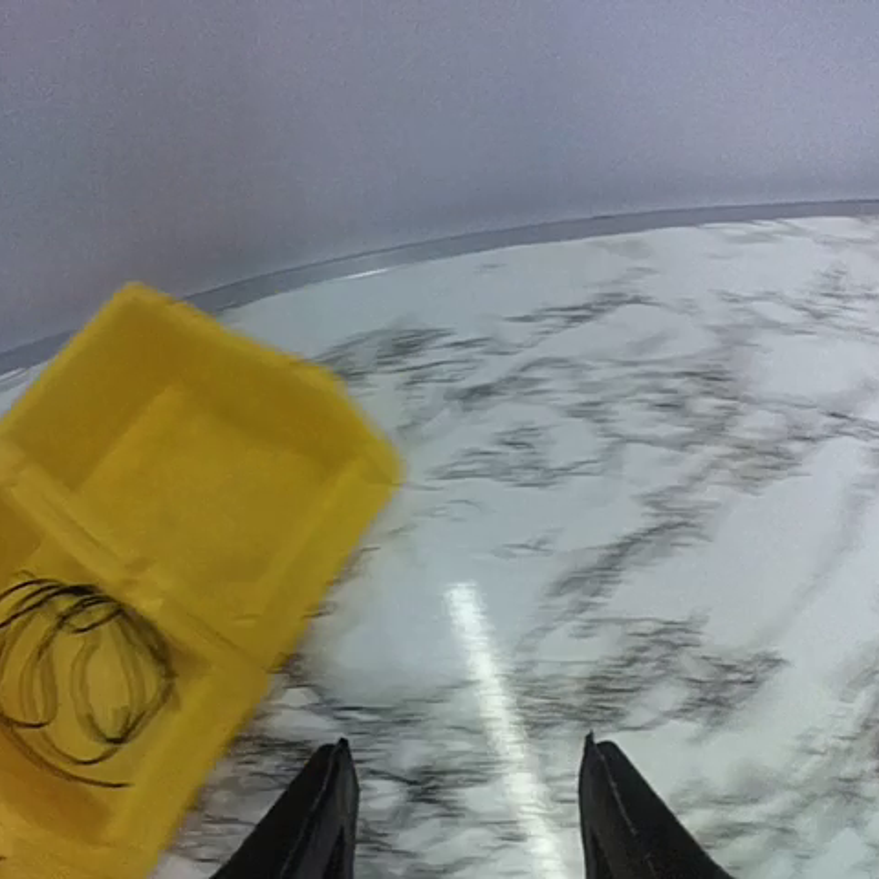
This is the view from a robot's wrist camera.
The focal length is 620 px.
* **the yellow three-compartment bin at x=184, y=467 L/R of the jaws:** left
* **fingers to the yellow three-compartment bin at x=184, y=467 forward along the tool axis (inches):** 9.1
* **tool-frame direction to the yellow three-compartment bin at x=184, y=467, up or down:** down
